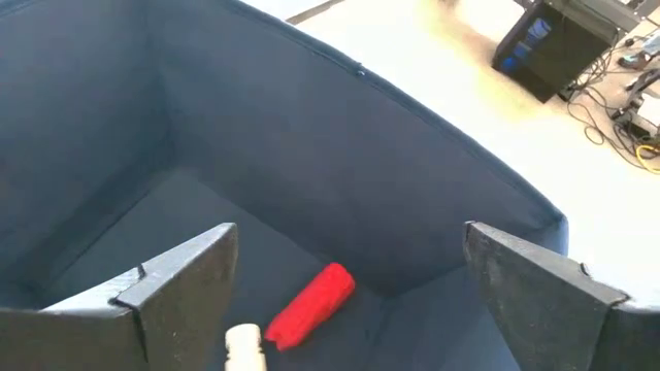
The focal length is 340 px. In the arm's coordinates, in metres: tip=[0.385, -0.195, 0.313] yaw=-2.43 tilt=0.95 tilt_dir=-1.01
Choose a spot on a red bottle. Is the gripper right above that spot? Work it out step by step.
Red bottle: at (308, 303)
Spot straight below the gripper: (283, 353)
Gap right in the image ~ 0.023 m
Gap up in the image ~ 0.049 m
Image right, in the arm's axes = (cos(yaw), sin(yaw)) = (cos(-2.43), sin(-2.43)) = (-0.757, -0.653)
Image up, in the arm's axes = (-sin(yaw), cos(yaw)) = (0.653, -0.757)
Move = gap right * image right + gap up * image up = 0.023 * (-0.757, -0.653) + 0.049 * (0.653, -0.757) = (0.015, -0.052) m
New position = tip + move = (0.385, -0.195) + (0.015, -0.052) = (0.400, -0.247) m
Distance to move = sqrt(0.015**2 + (-0.052)**2) = 0.054 m
Lined up (within 0.02 m)? 0.054 >= 0.02, so no
